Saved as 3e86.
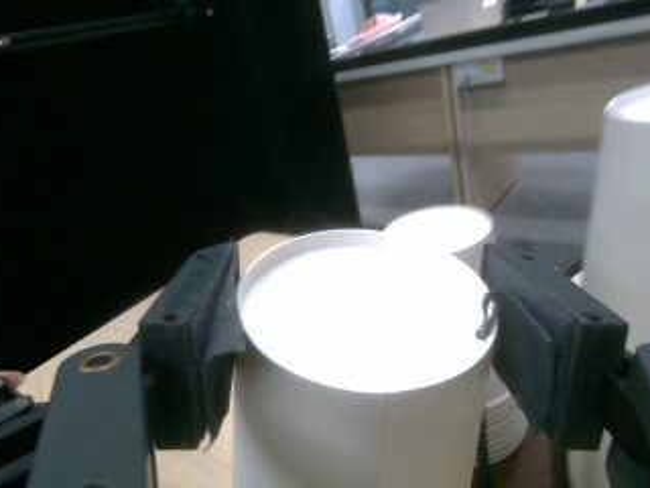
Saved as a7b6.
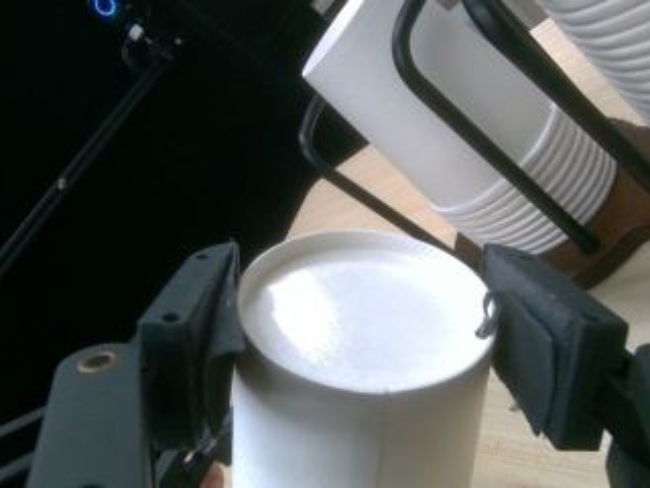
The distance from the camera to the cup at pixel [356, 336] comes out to 0.08m.
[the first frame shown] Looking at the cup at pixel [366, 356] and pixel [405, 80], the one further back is pixel [405, 80].
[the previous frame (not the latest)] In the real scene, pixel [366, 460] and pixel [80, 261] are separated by 1.26m, point to point.
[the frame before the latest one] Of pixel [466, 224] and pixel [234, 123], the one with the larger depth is pixel [234, 123].
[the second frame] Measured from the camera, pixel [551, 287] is 0.08m away.
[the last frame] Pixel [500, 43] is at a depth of 0.12m.
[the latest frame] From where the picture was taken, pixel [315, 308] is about 0.09m away.
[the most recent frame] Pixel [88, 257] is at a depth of 1.15m.
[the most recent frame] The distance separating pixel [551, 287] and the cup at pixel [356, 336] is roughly 0.04m.
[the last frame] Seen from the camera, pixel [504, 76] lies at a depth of 0.17m.
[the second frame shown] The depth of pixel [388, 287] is 0.10m.
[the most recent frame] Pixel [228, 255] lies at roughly 0.09m from the camera.
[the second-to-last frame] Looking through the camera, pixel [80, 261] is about 1.15m away.
